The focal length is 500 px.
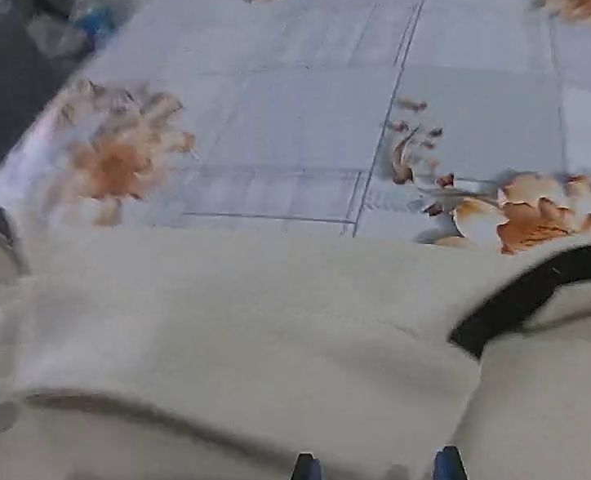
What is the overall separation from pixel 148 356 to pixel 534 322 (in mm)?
140

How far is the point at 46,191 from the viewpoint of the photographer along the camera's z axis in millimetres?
335

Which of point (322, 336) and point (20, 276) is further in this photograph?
point (20, 276)

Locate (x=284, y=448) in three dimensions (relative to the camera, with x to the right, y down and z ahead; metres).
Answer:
(-0.005, 0.066, 0.151)

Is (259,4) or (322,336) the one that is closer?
(322,336)

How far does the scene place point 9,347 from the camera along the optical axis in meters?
0.225

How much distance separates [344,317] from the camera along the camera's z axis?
0.170 m

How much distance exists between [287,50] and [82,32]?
1.544 meters

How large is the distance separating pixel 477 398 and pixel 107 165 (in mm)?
282

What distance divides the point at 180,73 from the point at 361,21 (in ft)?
0.472

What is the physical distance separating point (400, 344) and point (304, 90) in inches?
8.40

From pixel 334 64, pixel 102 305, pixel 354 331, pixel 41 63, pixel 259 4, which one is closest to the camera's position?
pixel 354 331

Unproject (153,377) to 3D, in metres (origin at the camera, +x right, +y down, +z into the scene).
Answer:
(-0.052, 0.047, 0.171)

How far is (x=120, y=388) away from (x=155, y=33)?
0.382 meters

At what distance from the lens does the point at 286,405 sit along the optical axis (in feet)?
0.518

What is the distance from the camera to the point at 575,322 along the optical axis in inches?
6.36

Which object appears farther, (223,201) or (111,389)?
(223,201)

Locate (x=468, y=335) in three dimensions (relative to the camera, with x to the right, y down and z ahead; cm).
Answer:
(5.7, 3.0, 15.6)

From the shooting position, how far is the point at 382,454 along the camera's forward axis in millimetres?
143

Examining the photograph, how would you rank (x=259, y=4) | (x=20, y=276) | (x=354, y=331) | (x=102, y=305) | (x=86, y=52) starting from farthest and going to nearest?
1. (x=86, y=52)
2. (x=259, y=4)
3. (x=20, y=276)
4. (x=102, y=305)
5. (x=354, y=331)

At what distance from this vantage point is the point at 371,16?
0.370 meters

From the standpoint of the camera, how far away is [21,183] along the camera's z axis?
13.94 inches

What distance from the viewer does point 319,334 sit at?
169 millimetres
